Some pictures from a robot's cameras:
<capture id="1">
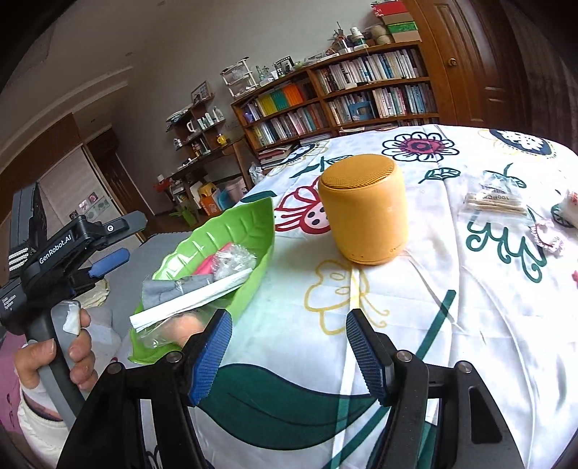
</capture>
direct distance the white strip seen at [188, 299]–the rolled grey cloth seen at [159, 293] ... 38 mm
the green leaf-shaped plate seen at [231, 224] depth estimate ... 314 mm
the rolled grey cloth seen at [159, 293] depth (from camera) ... 194 mm
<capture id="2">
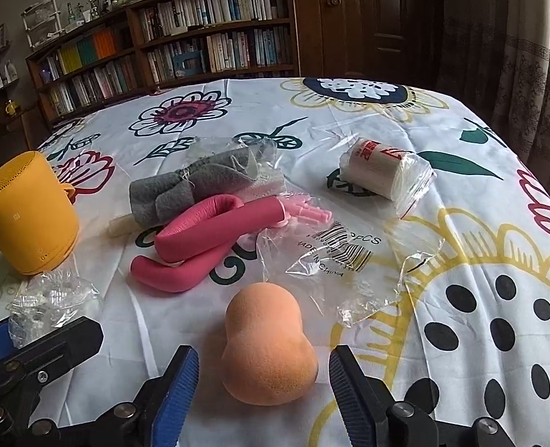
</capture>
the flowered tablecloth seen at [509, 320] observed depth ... 128 mm
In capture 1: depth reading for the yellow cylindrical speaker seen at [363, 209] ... 147 mm
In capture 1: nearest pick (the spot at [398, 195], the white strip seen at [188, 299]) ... the spot at [398, 195]
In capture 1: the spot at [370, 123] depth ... 1284 mm
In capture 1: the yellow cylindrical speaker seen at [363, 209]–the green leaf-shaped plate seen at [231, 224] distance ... 215 mm
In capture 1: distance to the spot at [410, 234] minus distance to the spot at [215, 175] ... -2474 mm
